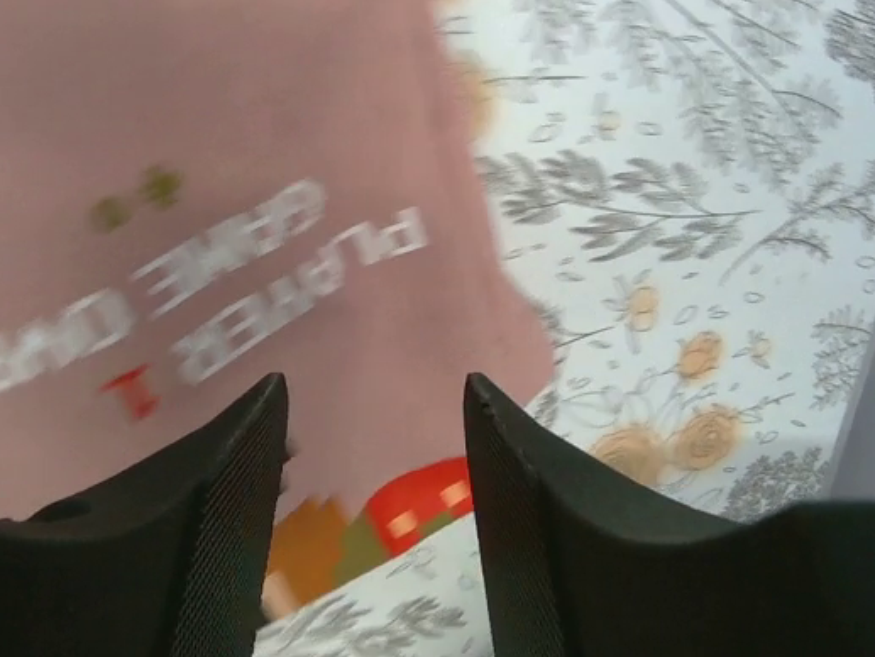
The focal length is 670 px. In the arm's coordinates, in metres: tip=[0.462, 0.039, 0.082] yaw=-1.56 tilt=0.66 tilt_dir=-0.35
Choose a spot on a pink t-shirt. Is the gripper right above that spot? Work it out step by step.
Pink t-shirt: pixel (151, 141)
Where the gripper would land: (333, 328)
Error right in the image ≈ -0.046 m
Error up in the image ≈ 0.053 m
Image right, in the arm's axes = (cos(yaw), sin(yaw)) = (cos(-1.56), sin(-1.56)) = (0.011, -1.000)
Image up, in the arm's axes = (-sin(yaw), cos(yaw)) = (1.000, 0.011)
Move = error right · image right + error up · image up = -0.046 · (0.011, -1.000) + 0.053 · (1.000, 0.011) = (0.052, 0.047) m
Goal = tip + move = (0.462, 0.039) + (0.052, 0.047) = (0.514, 0.086) m
Length of the move = √(0.052² + 0.047²) = 0.070 m
Lined up (within 0.02 m)? 0.070 ≥ 0.02, so no
